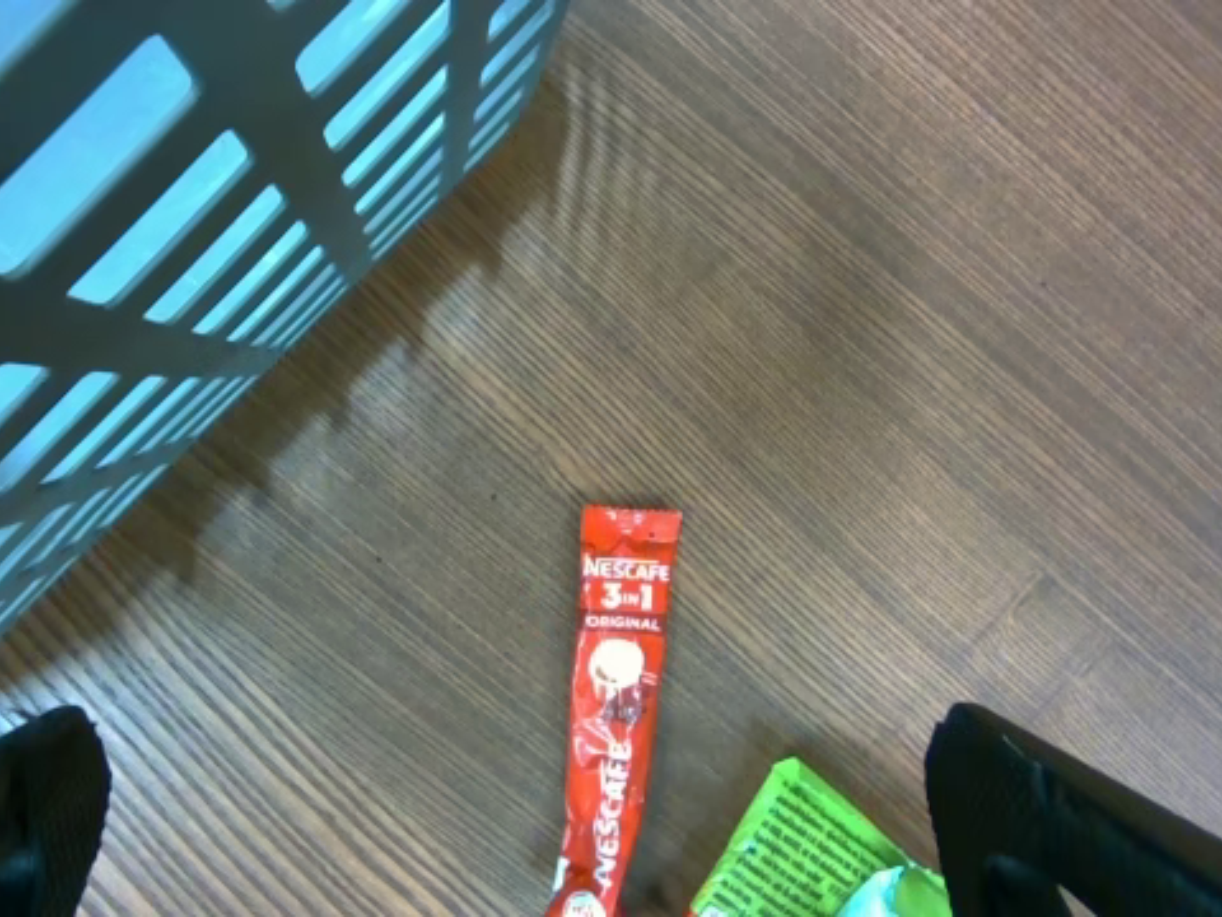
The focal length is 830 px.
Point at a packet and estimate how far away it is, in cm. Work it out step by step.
Pixel: (630, 536)
Edges: (570, 709), (656, 719)
Span in pixels = sqrt((656 - 570)**2 + (719 - 709)**2) = 87 px
Actual span ~ 2.9 cm
Distance = focal length * actual span / span in pixels = 830 * 2.9 / 87 = 27.7 cm
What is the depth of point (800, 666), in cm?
29.6
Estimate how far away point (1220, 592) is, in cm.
30.3
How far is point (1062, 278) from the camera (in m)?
0.299
